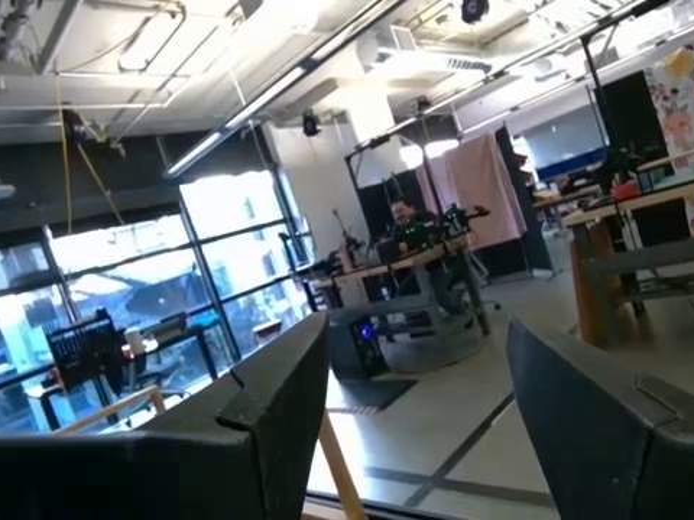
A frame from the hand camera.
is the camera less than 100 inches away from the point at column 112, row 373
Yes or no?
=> No
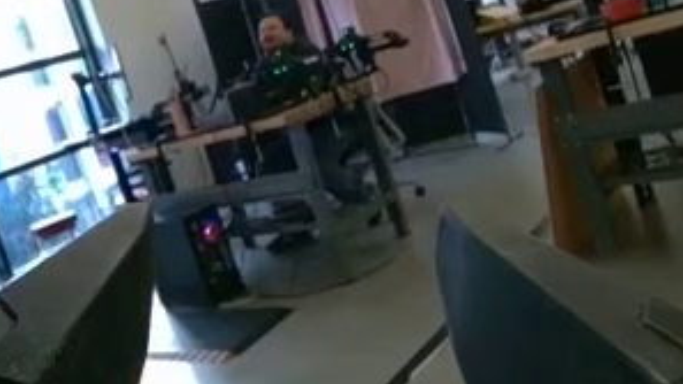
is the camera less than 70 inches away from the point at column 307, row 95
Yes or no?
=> No
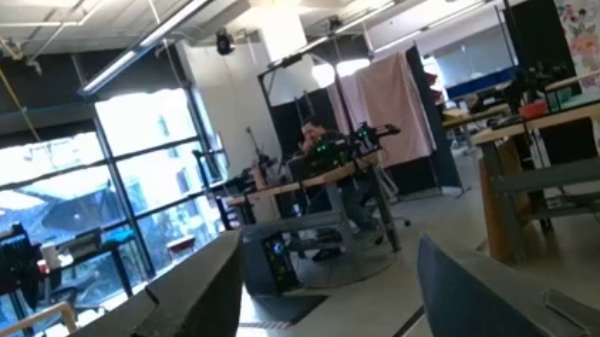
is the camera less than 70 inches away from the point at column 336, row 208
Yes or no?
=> No
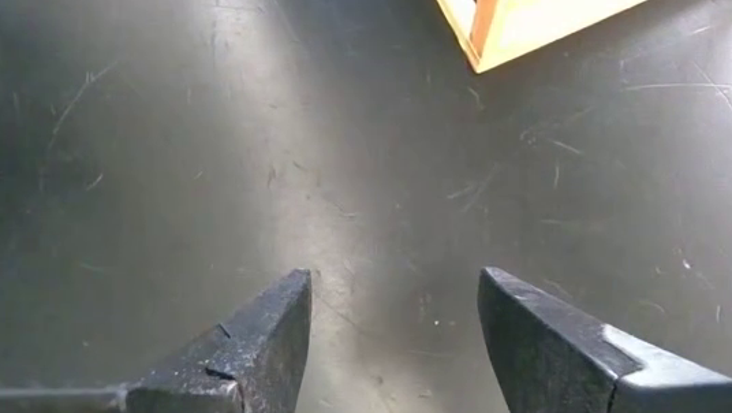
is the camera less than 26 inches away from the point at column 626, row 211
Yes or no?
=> Yes
